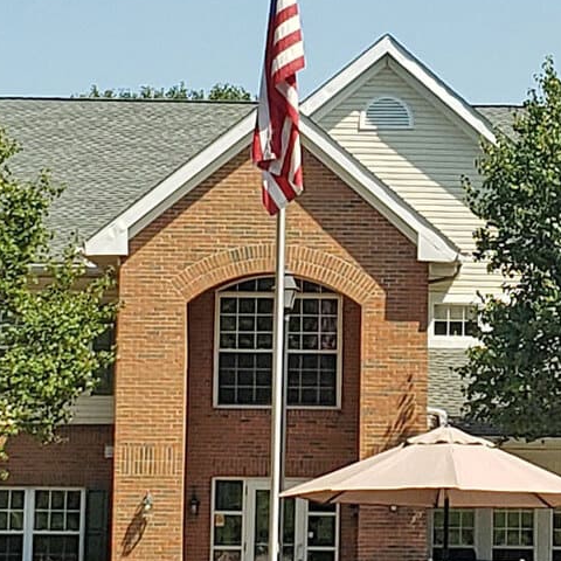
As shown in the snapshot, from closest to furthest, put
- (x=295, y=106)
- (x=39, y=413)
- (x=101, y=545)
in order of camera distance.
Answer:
(x=295, y=106) → (x=39, y=413) → (x=101, y=545)

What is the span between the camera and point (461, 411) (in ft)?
83.8

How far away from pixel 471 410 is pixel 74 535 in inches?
308

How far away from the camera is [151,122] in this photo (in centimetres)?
3297

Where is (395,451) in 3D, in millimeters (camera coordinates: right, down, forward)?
(1158, 1722, 14594)

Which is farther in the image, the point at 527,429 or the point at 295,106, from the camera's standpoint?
the point at 527,429

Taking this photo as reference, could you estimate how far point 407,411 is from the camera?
77.7ft

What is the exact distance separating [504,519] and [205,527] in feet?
18.0

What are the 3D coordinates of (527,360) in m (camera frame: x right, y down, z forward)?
(3.69, 1.19, 21.67)

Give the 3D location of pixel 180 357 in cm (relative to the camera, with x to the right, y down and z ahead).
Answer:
(-164, 125, 2379)

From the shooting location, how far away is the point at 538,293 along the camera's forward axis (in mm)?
21741

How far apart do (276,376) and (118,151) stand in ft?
46.1

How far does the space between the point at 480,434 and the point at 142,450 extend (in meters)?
5.81

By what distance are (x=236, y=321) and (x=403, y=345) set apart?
3.15 meters

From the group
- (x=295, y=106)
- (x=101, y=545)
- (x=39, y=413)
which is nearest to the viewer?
(x=295, y=106)

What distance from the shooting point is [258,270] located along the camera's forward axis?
24031 millimetres

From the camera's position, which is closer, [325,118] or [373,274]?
[373,274]

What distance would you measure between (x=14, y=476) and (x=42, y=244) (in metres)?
5.76

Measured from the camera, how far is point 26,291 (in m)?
21.5

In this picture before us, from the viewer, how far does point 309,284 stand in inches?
989

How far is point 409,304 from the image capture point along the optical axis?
23.9 m

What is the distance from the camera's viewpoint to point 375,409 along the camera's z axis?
2373cm
